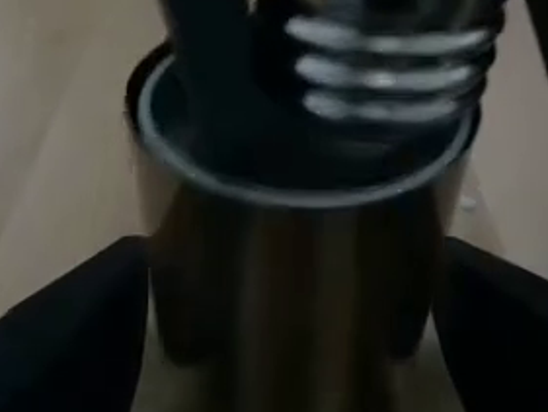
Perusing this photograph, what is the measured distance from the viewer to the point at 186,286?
7.9 cm

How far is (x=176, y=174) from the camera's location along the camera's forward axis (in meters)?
0.07

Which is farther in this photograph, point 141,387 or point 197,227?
point 141,387

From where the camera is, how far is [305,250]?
6.8cm

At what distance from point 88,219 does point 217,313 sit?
10.3 cm

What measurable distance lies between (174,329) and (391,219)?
0.123 feet

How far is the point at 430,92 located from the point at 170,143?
0.03 m

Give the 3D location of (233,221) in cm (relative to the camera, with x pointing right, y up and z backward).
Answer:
(-0.4, -0.2, -6.7)

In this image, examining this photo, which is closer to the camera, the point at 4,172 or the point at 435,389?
the point at 435,389

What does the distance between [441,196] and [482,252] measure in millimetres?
31

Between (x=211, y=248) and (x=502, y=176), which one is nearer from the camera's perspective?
(x=211, y=248)

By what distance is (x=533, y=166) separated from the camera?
18.9cm

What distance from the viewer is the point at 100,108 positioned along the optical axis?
0.21 m

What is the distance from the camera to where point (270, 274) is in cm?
7.1

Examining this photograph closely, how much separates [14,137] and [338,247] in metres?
0.16

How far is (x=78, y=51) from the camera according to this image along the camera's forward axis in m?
0.24

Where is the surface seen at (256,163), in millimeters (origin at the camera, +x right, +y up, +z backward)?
(-2, 4, -64)

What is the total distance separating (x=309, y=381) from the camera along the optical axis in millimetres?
86

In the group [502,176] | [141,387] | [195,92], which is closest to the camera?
[195,92]

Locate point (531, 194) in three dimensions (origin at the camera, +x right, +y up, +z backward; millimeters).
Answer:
(71, 4, -181)

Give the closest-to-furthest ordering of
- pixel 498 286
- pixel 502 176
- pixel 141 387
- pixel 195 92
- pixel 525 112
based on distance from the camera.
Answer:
pixel 195 92
pixel 498 286
pixel 141 387
pixel 502 176
pixel 525 112

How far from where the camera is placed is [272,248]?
0.223ft
